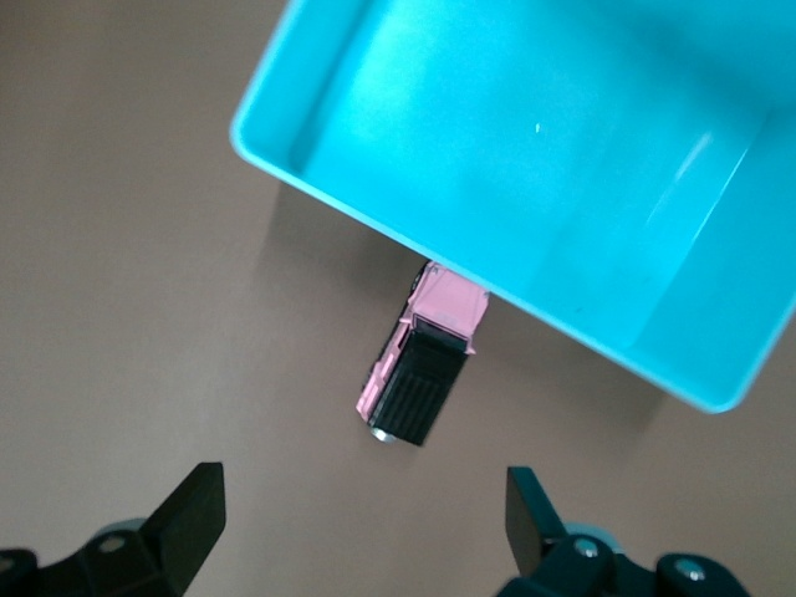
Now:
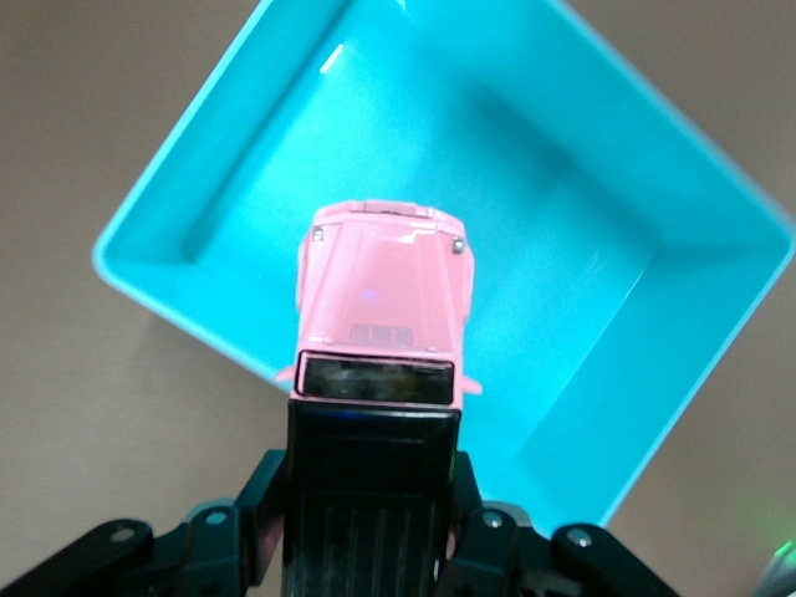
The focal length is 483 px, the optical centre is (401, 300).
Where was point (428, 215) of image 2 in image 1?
moved
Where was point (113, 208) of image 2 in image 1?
[225, 127]
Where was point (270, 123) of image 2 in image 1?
[361, 25]
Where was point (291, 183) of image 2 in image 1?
[386, 83]
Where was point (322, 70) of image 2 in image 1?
out of view
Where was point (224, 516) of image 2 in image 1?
on the gripper
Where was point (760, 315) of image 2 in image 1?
out of view
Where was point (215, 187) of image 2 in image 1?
[316, 93]
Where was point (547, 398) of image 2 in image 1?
[661, 280]
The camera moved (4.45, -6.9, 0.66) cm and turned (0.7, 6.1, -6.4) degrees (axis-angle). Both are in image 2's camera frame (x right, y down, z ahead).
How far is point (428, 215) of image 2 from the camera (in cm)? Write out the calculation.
In image 1: it moved, so can't triangulate
Depth by eye: about 15.1 cm
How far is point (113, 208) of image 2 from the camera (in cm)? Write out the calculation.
In image 1: (225, 127)
Lens distortion: small
With the camera's turn undone = (225, 127) rotated by (-0.7, -6.1, 6.4) degrees = (187, 104)
Parallax in y = 104 - 208 = -104 px
Pixels from centre = 104 - 300 = -196 px
Depth = (focal length * move down - pixels from centre * move ahead) / parallax = (483 * (-6.9) - (-196) * 0.66) / (-104) = (-3332.7 - (-129.36)) / (-104) = -3203.34 / (-104) = 30.8 cm
